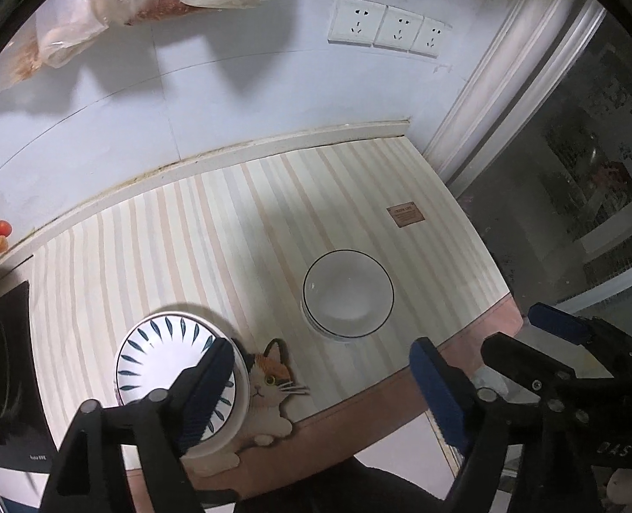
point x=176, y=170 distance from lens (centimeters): 46
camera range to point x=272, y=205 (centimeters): 50
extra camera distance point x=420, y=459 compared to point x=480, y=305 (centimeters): 48
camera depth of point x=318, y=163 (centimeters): 55
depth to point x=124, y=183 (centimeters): 43
